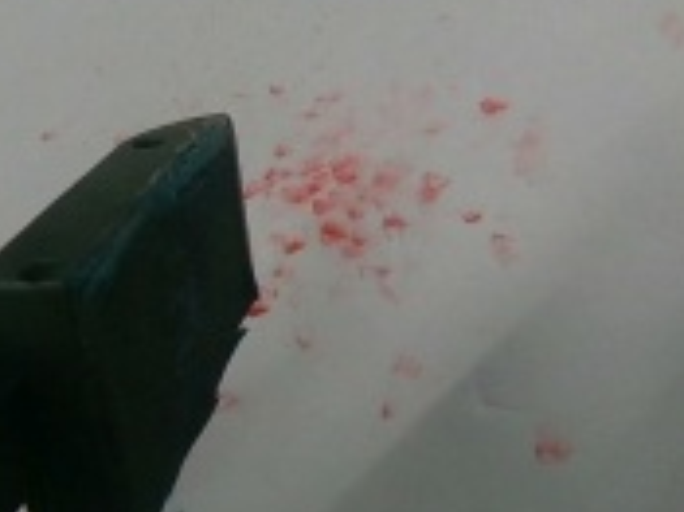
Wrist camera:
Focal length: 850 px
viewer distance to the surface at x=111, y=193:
89 mm
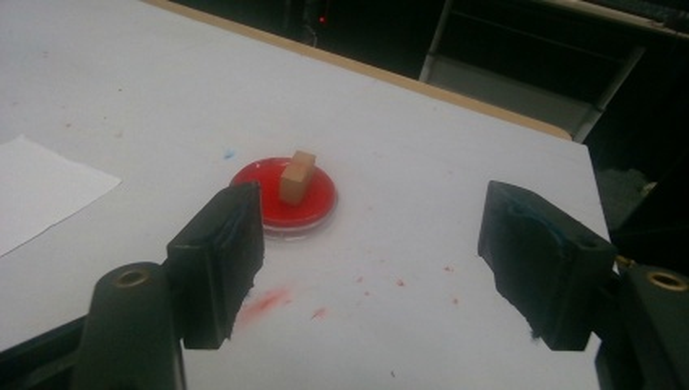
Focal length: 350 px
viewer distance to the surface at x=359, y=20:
1761 mm
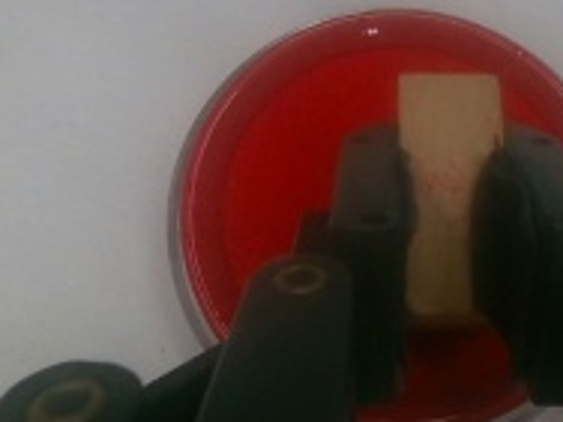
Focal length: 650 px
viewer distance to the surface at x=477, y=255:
90 mm
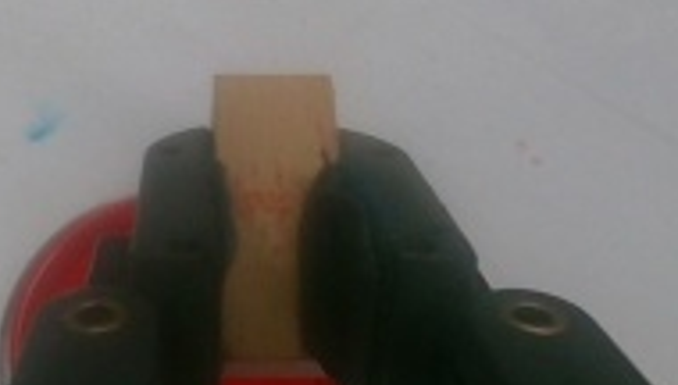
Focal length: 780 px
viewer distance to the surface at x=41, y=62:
214 mm
